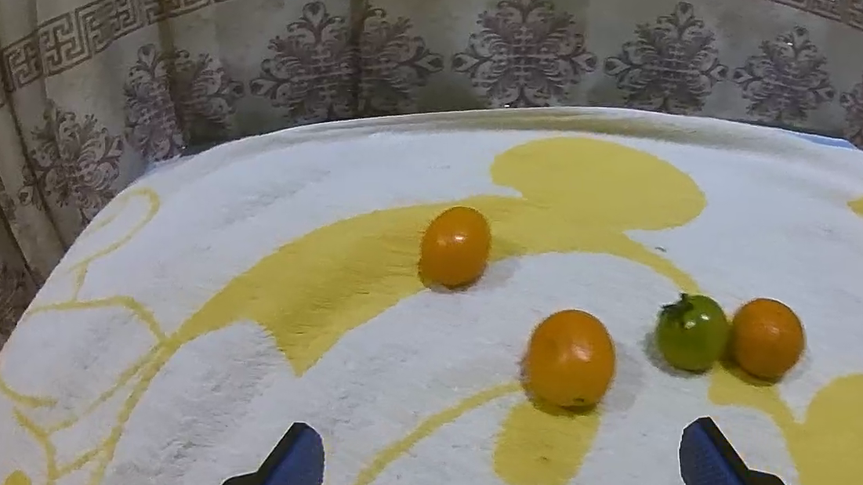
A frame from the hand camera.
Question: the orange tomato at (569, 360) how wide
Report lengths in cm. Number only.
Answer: 3.6

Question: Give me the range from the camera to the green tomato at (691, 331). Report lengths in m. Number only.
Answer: 0.202

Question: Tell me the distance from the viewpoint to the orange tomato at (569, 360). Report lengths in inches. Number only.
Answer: 7.4

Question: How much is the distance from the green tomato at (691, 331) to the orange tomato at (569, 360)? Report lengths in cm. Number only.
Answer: 6.0

